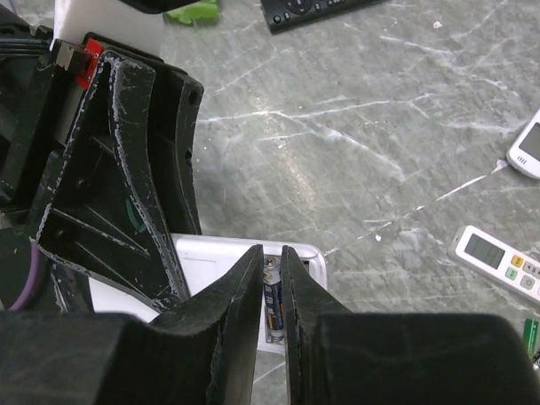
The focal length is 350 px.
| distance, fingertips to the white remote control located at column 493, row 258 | 30 centimeters |
